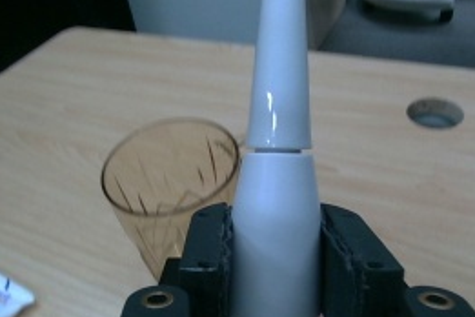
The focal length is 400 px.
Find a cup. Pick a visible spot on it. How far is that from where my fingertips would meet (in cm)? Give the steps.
Where the fingertips would meet: pixel (269, 234), depth ≈ 11.2 cm
Cup: pixel (170, 172), depth ≈ 25.6 cm
Ahead = object depth - fingertip depth = 25.6 - 11.2 = 14.4 cm
Right of the fingertips ≈ -5.2 cm
Down from the fingertips ≈ -3.2 cm
Straight-line distance = sqrt(ahead^2 + right^2 + down^2) = sqrt(14.4^2 + (-5.2)^2 + (-3.2)^2) = 15.6 cm
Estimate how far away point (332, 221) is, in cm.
9.7
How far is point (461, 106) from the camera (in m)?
0.371
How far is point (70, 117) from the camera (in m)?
0.448
